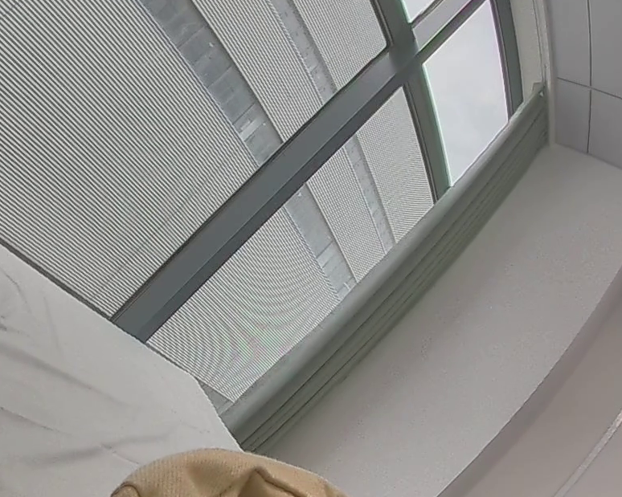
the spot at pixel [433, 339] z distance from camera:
2.2 metres
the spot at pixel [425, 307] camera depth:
2.3 metres
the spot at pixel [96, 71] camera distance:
1.0 metres
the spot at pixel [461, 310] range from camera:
2.3 metres
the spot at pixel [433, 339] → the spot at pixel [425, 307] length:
0.2 metres
